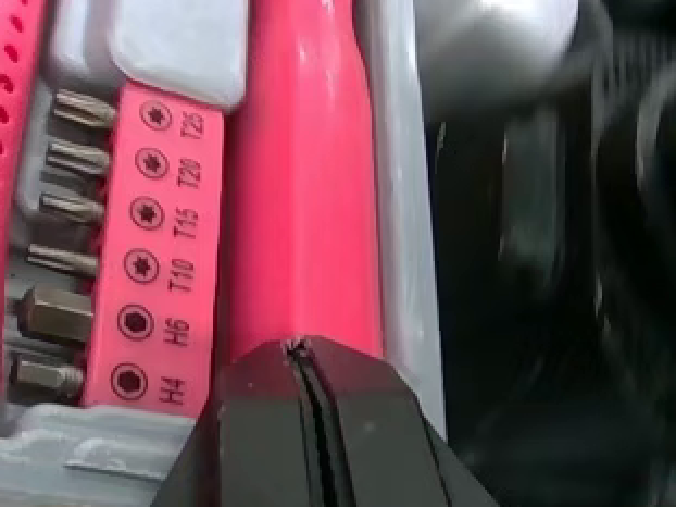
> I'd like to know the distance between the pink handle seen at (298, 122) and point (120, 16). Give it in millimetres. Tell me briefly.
About 27 millimeters apart.
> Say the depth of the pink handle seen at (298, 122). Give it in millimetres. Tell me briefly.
About 114 millimeters from the camera.
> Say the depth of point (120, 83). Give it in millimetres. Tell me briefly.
Approximately 109 millimeters.
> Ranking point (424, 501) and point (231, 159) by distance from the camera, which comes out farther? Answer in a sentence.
That's point (231, 159).
